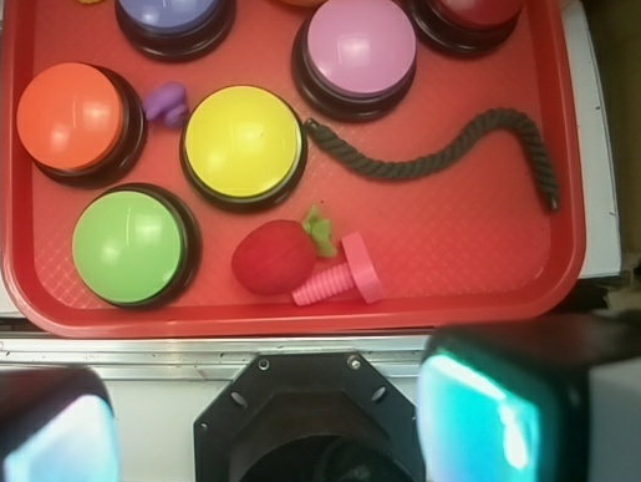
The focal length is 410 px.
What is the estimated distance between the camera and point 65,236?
274 mm

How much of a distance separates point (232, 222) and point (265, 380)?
110mm

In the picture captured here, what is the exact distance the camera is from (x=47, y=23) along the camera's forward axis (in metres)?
0.278

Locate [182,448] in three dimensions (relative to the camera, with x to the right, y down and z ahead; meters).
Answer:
(-0.094, 0.144, 0.269)

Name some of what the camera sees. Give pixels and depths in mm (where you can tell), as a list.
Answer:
- red strawberry (274, 257): 253 mm
- rope (443, 157)
- pink bolt (342, 278): 272 mm

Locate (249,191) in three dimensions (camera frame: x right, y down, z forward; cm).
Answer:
(-4.5, -3.2, 25.9)

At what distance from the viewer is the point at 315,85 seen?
27.8 cm

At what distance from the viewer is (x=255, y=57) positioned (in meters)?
0.295

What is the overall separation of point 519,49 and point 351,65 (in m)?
0.149

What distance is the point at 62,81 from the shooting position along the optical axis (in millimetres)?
251

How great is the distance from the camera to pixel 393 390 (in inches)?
10.96

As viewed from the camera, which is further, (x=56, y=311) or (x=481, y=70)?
(x=481, y=70)

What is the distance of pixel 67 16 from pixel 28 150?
0.373 ft

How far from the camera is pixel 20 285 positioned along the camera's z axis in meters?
0.256

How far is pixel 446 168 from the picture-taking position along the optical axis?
1.009 ft

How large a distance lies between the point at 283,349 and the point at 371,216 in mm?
112

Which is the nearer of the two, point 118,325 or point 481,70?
point 118,325
